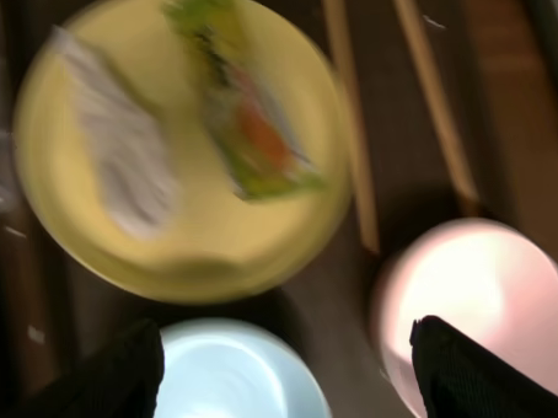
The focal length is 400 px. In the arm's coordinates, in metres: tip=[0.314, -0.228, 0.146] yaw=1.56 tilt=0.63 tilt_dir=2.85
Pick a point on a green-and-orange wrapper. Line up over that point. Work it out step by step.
Green-and-orange wrapper: at (245, 122)
Going straight down, the gripper lands at: (234, 289)
Offset right in the image ~ 0.004 m
Offset up in the image ~ 0.101 m
Image right, in the arm's axes = (cos(yaw), sin(yaw)) = (cos(1.56), sin(1.56)) = (0.011, 1.000)
Image up, in the arm's axes = (-sin(yaw), cos(yaw)) = (-1.000, 0.011)
Move = offset right * image right + offset up * image up = 0.004 * (0.011, 1.000) + 0.101 * (-1.000, 0.011) = (-0.101, 0.005) m
New position = tip + move = (0.314, -0.228) + (-0.101, 0.005) = (0.213, -0.223) m
Distance to move = sqrt((-0.101)**2 + 0.005**2) = 0.101 m
Already lined up (within 0.02 m)? 0.101 >= 0.02, so no
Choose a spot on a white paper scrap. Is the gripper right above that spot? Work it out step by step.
White paper scrap: at (116, 148)
Going straight down, the gripper lands at: (234, 289)
Offset right in the image ~ -0.067 m
Offset up in the image ~ 0.076 m
Image right, in the arm's axes = (cos(yaw), sin(yaw)) = (cos(1.56), sin(1.56)) = (0.011, 1.000)
Image up, in the arm's axes = (-sin(yaw), cos(yaw)) = (-1.000, 0.011)
Move = offset right * image right + offset up * image up = -0.067 * (0.011, 1.000) + 0.076 * (-1.000, 0.011) = (-0.077, -0.066) m
New position = tip + move = (0.314, -0.228) + (-0.077, -0.066) = (0.237, -0.294) m
Distance to move = sqrt((-0.077)**2 + (-0.066)**2) = 0.101 m
Lined up (within 0.02 m)? 0.101 >= 0.02, so no
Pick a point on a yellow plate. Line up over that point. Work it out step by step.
Yellow plate: at (177, 148)
Going straight down, the gripper lands at: (234, 289)
Offset right in the image ~ -0.036 m
Offset up in the image ~ 0.084 m
Image right, in the arm's axes = (cos(yaw), sin(yaw)) = (cos(1.56), sin(1.56)) = (0.011, 1.000)
Image up, in the arm's axes = (-sin(yaw), cos(yaw)) = (-1.000, 0.011)
Move = offset right * image right + offset up * image up = -0.036 * (0.011, 1.000) + 0.084 * (-1.000, 0.011) = (-0.084, -0.035) m
New position = tip + move = (0.314, -0.228) + (-0.084, -0.035) = (0.230, -0.263) m
Distance to move = sqrt((-0.084)**2 + (-0.035)**2) = 0.091 m
Already lined up (within 0.02 m)? 0.091 >= 0.02, so no
